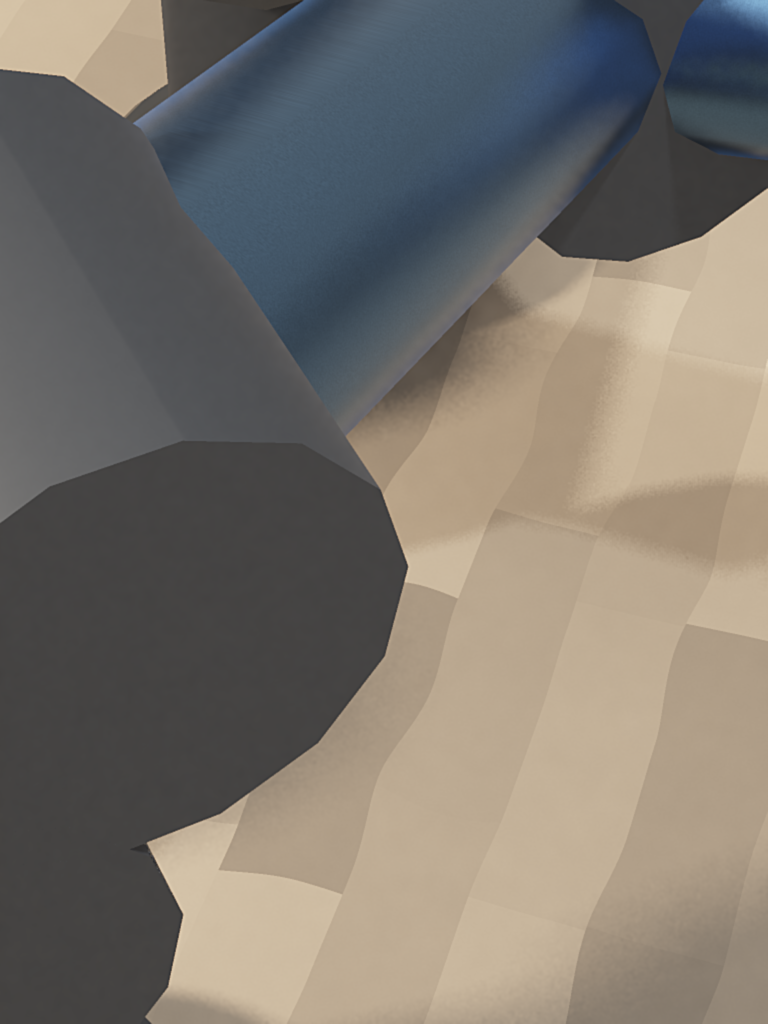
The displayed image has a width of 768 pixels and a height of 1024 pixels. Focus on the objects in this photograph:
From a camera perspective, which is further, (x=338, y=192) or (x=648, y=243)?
(x=648, y=243)

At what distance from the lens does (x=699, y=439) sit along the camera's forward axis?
2.818 ft

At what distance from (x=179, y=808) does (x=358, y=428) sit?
0.389 m

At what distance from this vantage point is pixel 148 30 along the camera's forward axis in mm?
1014

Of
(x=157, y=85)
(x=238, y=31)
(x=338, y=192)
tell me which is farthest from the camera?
(x=157, y=85)

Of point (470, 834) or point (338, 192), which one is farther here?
point (470, 834)

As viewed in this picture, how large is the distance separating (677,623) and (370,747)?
106 millimetres

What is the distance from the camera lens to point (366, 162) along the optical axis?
1.744ft

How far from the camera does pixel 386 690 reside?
2.581 ft

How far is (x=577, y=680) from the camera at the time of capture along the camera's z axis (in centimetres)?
78.9

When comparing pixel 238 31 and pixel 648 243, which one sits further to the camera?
pixel 238 31

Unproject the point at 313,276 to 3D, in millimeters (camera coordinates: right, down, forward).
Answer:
(-14, -45, 505)

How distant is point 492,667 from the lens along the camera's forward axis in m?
0.793

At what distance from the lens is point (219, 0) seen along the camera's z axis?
78.6 centimetres

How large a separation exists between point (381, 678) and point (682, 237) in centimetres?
17.1

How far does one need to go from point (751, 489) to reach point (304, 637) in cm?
40.0

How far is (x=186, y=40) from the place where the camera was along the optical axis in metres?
0.832

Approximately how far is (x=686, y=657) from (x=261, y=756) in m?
0.331

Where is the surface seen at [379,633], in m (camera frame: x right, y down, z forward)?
(-0.001, 0.022, 0.475)

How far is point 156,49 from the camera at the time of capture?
1.006 m

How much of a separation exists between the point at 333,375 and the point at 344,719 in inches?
11.17

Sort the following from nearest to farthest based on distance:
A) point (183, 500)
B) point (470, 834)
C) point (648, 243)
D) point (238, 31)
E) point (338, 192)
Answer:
1. point (183, 500)
2. point (338, 192)
3. point (648, 243)
4. point (470, 834)
5. point (238, 31)

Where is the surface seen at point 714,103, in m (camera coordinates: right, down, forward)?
(0.083, -0.103, 0.661)
